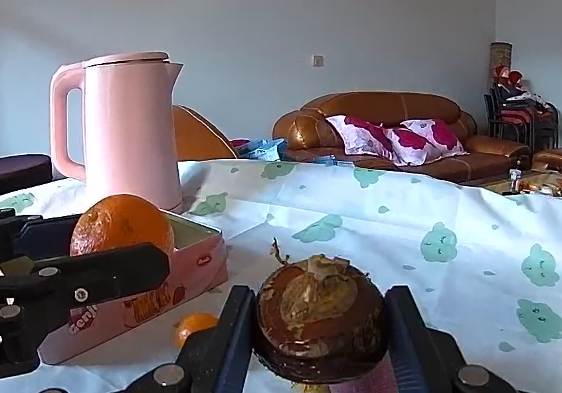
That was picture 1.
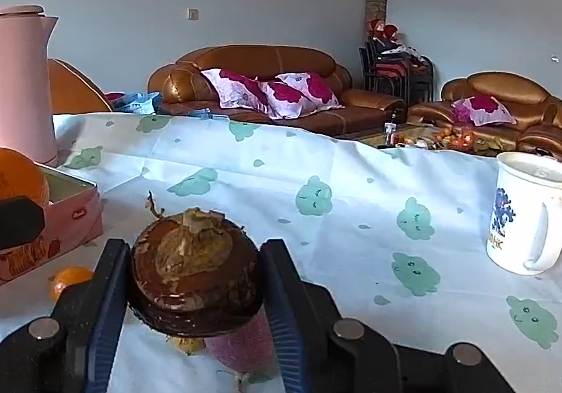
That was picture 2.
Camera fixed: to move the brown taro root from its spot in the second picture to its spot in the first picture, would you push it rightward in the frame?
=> Yes.
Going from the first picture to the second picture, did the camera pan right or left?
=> Right.
